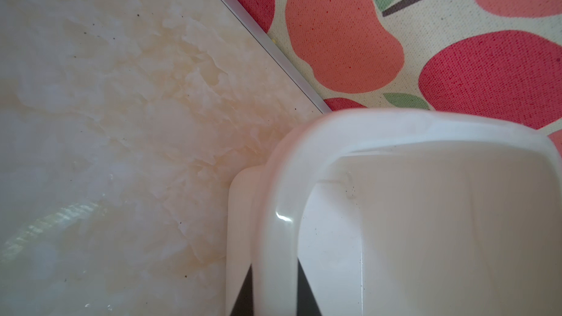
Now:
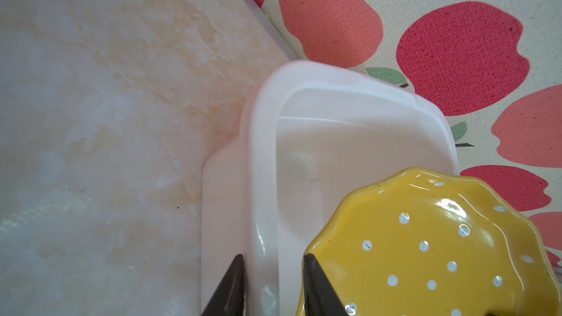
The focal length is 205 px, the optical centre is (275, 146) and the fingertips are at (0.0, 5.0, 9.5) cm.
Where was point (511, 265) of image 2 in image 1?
out of view
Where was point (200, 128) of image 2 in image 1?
[206, 183]
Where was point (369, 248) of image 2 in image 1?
out of view
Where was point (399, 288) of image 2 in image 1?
out of view
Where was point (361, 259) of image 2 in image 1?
out of view
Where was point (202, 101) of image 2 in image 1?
[208, 152]
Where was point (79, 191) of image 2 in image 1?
[76, 280]
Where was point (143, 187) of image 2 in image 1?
[146, 262]
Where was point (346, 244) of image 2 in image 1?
out of view
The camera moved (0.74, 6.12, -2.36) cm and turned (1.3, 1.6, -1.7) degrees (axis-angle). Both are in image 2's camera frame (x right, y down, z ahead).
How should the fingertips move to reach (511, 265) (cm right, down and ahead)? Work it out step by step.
In image 1: out of view, so can't triangulate
Depth ≈ 14.6 cm
Right of the camera ≈ 16.8 cm
Down from the camera ≈ 8.0 cm
From the fingertips = (right, down, depth) − fingertips = (16.8, 8.0, 14.6) − (0.0, 5.0, 9.5) = (16.8, 3.0, 5.1) cm
Would the fingertips close on that exact spot? no
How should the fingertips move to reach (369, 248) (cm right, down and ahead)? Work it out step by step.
In image 1: out of view, so can't triangulate
Depth ≈ 14.5 cm
Right of the camera ≈ 6.6 cm
Down from the camera ≈ 6.8 cm
From the fingertips = (right, down, depth) − fingertips = (6.6, 6.8, 14.5) − (0.0, 5.0, 9.5) = (6.6, 1.8, 5.0) cm
Would the fingertips close on that exact spot? no
